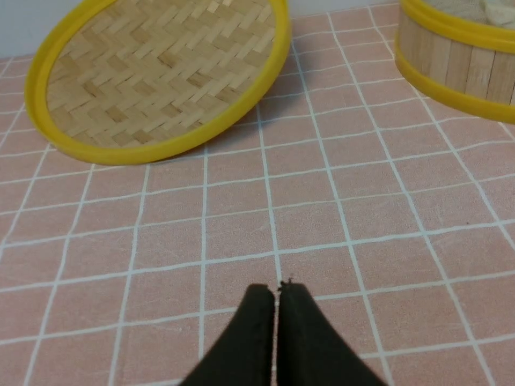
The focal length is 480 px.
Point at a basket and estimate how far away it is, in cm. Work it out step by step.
Location: (510, 75)
Edge pixels: (486, 118), (508, 29)
Apparent span = √((508 - 486)² + (118 - 29)²) = 92 px
Physical span ≈ 7.0 cm
Distance = focal length × physical span / apparent span = 480 × 7.0 / 92 = 36.5 cm
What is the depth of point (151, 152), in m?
0.387
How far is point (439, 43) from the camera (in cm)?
39.3
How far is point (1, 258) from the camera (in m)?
0.329
